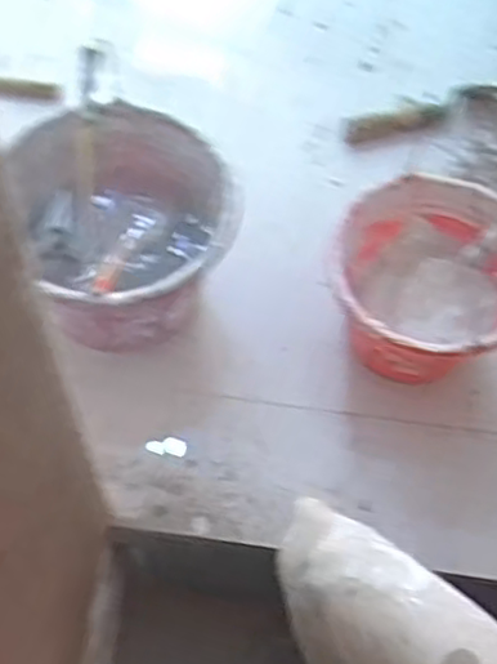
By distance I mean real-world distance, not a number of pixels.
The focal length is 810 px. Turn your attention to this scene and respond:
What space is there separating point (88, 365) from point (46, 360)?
44.8cm

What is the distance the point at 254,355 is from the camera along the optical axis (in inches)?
39.49

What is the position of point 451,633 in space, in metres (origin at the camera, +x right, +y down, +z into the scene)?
(0.157, 0.233, 0.623)

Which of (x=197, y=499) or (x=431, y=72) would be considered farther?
(x=431, y=72)

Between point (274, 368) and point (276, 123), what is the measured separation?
0.466m

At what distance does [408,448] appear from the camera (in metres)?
0.987

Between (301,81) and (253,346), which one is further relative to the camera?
(301,81)

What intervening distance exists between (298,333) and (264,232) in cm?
17.2

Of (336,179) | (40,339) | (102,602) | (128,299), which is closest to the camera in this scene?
(40,339)

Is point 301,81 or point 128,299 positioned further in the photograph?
point 301,81

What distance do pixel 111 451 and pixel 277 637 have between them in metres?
0.358

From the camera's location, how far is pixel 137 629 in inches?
41.25

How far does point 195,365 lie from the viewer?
1008 millimetres

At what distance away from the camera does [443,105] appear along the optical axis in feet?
4.245

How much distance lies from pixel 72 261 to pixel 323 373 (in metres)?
0.335

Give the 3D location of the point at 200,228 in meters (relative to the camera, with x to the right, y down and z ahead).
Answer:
(-0.061, -0.128, 1.025)

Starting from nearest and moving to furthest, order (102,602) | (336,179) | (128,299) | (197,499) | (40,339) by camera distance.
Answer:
(40,339), (128,299), (197,499), (102,602), (336,179)

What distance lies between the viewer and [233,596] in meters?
1.090

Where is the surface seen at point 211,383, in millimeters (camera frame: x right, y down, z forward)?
(-45, 63, 985)

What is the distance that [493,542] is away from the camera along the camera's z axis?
0.933 metres

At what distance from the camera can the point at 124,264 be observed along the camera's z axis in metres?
0.960

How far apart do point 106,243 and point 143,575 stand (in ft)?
1.447

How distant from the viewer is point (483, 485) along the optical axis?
0.964 meters
